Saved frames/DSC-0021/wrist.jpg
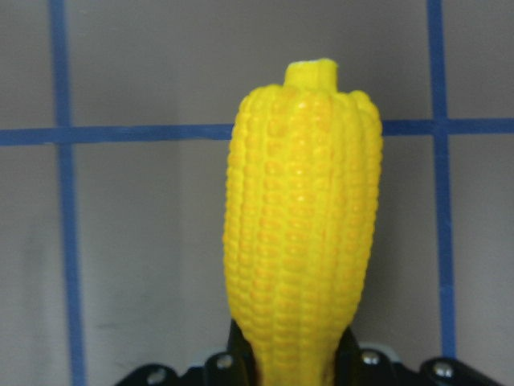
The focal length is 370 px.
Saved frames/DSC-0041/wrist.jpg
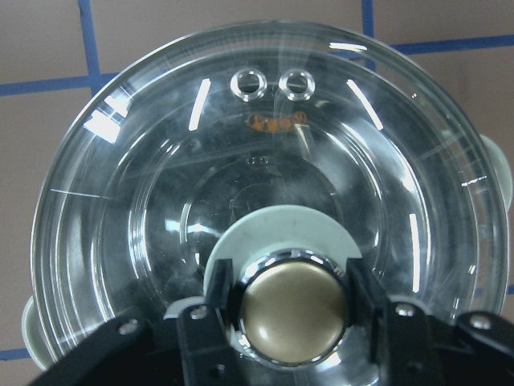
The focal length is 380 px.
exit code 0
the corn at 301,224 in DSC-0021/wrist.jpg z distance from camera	5 inches
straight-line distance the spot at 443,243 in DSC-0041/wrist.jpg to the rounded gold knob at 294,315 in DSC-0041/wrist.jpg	4 inches
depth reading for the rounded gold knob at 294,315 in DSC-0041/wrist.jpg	5 inches
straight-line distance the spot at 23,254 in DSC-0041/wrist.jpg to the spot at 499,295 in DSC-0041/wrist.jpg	14 inches
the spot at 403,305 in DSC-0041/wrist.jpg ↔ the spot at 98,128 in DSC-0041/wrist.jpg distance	6 inches
